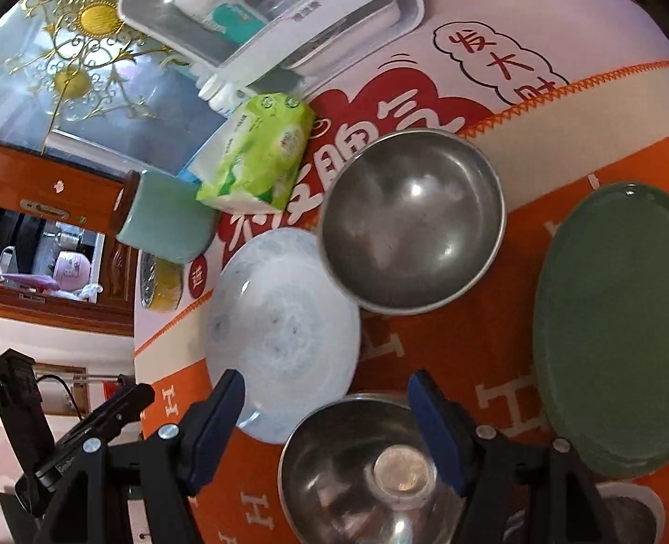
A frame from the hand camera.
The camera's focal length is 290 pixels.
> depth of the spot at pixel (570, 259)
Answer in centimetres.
Around 12.1 centimetres.
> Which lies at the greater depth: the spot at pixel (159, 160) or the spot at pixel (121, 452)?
The spot at pixel (159, 160).
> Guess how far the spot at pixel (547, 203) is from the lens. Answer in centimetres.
Around 14.8 centimetres.
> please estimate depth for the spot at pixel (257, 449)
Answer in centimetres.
Around 23.6 centimetres.
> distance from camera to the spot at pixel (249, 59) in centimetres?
Around 23.6 centimetres.
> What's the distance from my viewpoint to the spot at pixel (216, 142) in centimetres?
Around 25.7 centimetres.
